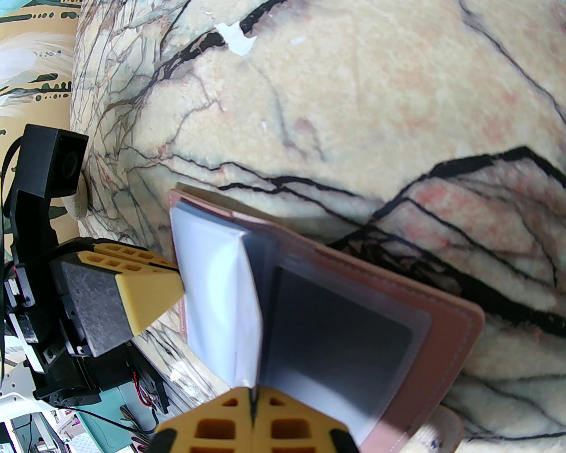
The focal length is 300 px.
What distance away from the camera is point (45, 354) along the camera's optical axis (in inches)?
4.95

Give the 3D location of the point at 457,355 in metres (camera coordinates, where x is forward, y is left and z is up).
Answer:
(0.060, -0.055, -0.035)

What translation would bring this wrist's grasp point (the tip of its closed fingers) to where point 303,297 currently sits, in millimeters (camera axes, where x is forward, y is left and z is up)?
(9, -14, 25)

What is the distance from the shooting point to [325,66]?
0.272ft

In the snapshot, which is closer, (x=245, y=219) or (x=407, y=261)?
(x=407, y=261)

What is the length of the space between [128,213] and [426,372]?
0.242 m

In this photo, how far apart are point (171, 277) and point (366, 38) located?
0.145 meters

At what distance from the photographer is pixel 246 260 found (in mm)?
114

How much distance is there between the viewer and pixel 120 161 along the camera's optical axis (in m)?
0.236

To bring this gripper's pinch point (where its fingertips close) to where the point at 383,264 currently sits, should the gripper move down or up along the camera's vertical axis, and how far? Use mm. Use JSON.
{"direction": "up", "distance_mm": 38}

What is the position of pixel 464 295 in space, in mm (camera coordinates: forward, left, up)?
(65, -57, -18)

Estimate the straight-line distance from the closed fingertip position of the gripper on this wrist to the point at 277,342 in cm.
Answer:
2.3

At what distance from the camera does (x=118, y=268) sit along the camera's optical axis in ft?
0.476

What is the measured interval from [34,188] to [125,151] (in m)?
0.098

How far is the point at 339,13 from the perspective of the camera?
73 millimetres

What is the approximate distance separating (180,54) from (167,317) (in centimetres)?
18.7

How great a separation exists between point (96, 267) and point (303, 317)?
107mm

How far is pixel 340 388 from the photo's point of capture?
0.092 metres

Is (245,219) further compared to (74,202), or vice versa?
(74,202)

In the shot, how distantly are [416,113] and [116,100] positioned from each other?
0.821 feet

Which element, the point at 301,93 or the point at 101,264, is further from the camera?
the point at 101,264

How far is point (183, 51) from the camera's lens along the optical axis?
138 millimetres

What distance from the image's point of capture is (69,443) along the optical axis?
32.60 inches

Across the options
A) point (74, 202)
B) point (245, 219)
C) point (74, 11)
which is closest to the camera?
point (245, 219)

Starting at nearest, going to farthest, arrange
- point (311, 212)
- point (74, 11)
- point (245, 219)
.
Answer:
1. point (311, 212)
2. point (245, 219)
3. point (74, 11)

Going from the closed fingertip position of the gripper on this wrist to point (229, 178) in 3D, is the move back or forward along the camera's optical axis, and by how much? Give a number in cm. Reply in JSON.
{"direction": "forward", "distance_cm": 3.9}

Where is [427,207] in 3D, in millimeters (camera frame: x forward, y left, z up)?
(70, -46, 6)
